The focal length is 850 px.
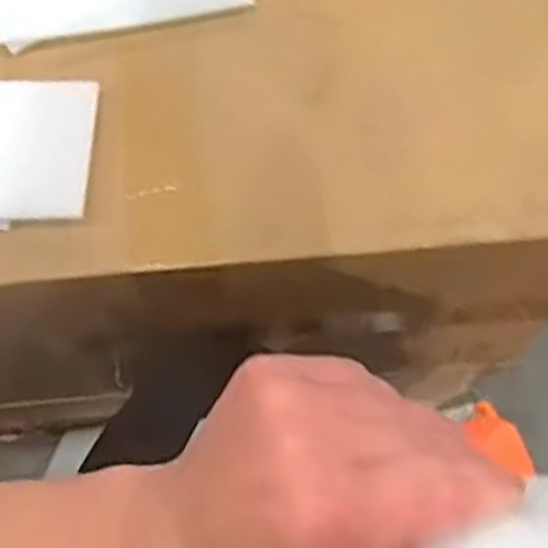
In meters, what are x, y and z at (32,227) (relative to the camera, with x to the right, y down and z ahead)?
(-0.121, -0.024, 0.420)

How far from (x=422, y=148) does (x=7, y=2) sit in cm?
24.4

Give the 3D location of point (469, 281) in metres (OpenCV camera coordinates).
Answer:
(0.111, 0.003, 0.494)

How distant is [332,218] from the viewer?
1.409 feet

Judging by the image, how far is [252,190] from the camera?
17.09 inches

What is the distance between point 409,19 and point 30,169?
22.5 cm

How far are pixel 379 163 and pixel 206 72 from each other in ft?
0.351

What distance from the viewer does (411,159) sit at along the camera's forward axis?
441 millimetres

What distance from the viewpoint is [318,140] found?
0.444 metres

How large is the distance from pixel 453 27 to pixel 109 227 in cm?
22.1

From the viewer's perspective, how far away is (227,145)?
442 millimetres

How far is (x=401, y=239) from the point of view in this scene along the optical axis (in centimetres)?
42.8

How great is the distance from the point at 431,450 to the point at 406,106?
239 millimetres

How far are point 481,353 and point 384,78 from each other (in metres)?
0.280

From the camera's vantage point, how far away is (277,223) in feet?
1.406

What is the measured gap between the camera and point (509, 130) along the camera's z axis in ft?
1.460

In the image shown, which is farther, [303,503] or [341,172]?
[341,172]

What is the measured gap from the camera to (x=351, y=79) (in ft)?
1.490

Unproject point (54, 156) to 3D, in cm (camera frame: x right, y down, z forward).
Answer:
(-11.2, -6.0, 42.1)
